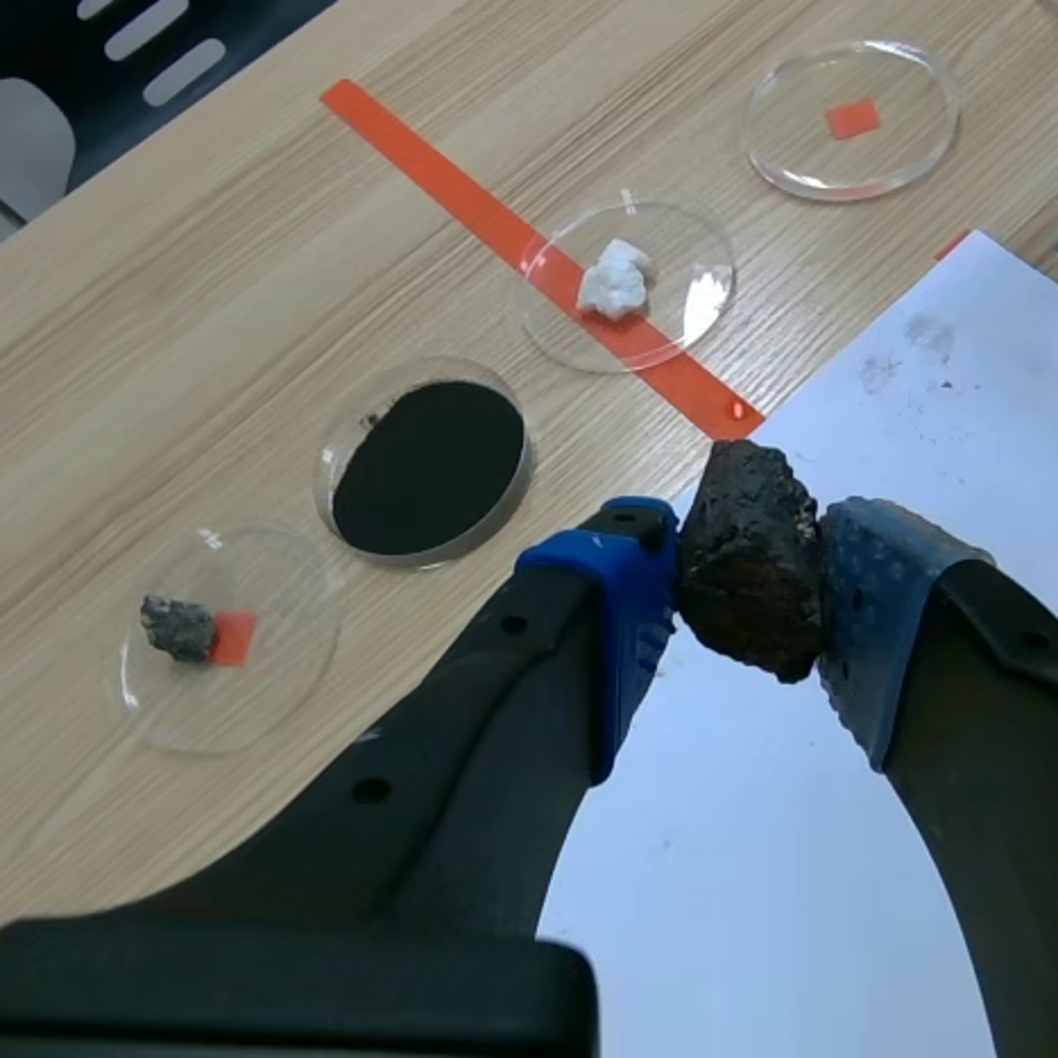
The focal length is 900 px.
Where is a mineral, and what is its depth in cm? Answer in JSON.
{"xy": [753, 562], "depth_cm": 13.5}
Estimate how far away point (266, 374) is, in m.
0.393
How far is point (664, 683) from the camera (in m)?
0.296
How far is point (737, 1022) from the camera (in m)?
0.250
